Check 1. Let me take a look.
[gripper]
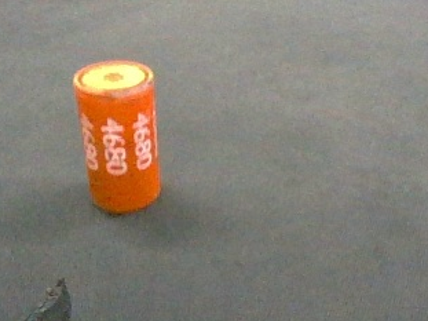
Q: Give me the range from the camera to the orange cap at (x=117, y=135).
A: About 315 millimetres
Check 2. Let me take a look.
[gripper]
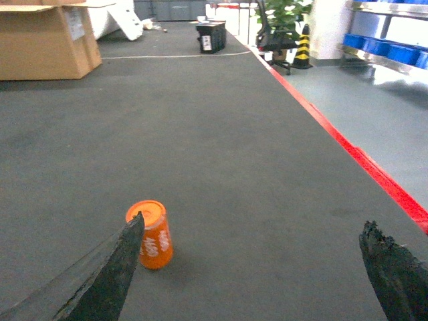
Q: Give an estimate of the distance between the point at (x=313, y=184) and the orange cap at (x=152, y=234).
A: About 317 millimetres
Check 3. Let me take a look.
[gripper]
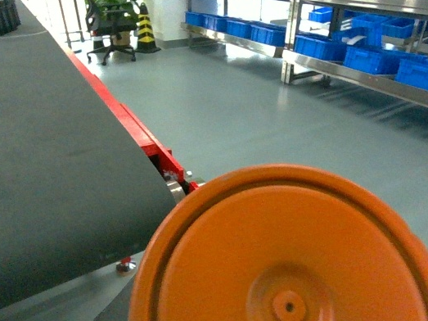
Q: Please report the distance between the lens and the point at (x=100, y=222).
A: About 444 millimetres
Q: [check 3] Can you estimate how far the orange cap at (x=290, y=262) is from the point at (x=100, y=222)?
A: About 411 millimetres
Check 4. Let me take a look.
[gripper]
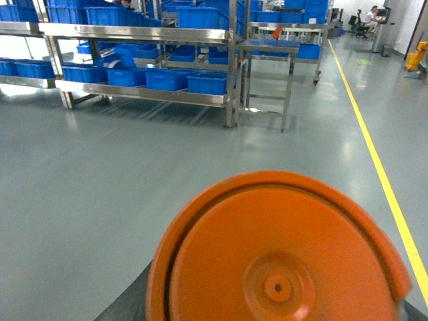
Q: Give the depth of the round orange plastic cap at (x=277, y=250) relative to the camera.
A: About 77 millimetres
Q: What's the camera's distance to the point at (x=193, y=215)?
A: About 77 millimetres
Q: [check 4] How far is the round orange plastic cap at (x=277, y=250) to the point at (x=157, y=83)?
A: About 2734 millimetres
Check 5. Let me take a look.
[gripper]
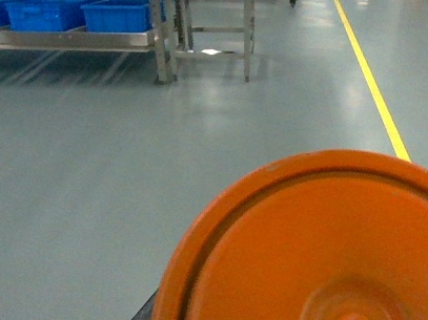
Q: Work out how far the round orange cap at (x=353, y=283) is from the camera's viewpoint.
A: About 74 millimetres
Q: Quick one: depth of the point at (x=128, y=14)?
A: About 2402 millimetres
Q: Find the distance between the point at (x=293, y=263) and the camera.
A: About 76 millimetres
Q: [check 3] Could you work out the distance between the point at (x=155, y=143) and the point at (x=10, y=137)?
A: About 280 millimetres
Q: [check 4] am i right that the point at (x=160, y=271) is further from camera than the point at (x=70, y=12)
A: No
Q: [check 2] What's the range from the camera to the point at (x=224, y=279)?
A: About 337 millimetres
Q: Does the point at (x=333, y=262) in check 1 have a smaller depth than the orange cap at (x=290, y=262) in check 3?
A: No
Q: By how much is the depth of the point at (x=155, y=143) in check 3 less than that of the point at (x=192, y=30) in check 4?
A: 1607 millimetres
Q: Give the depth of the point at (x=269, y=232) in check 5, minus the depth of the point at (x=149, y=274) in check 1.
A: -219 millimetres
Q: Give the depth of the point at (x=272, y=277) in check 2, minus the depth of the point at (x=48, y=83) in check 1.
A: -203 millimetres
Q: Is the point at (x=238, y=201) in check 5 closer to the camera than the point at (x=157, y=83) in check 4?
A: Yes
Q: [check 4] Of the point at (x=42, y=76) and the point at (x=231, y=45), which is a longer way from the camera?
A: The point at (x=42, y=76)
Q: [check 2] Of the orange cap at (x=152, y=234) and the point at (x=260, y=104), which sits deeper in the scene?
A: The point at (x=260, y=104)
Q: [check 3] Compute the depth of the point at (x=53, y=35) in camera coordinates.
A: About 1425 millimetres
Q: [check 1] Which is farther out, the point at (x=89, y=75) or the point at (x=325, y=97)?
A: The point at (x=325, y=97)
